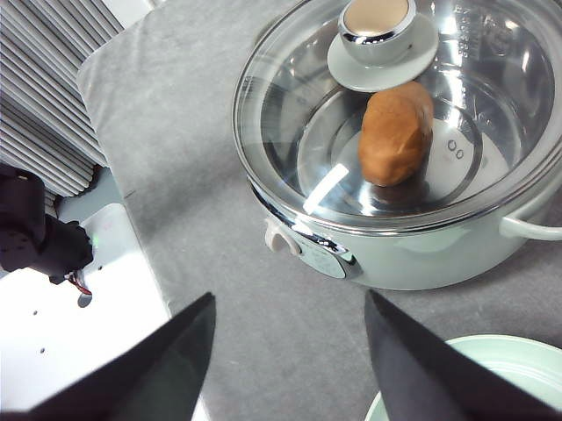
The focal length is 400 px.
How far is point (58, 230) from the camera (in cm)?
44.3
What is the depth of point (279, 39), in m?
0.340
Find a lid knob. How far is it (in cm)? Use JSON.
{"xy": [378, 26], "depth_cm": 23.3}
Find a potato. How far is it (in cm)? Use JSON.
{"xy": [397, 132], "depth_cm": 30.3}
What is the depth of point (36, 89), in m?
1.253
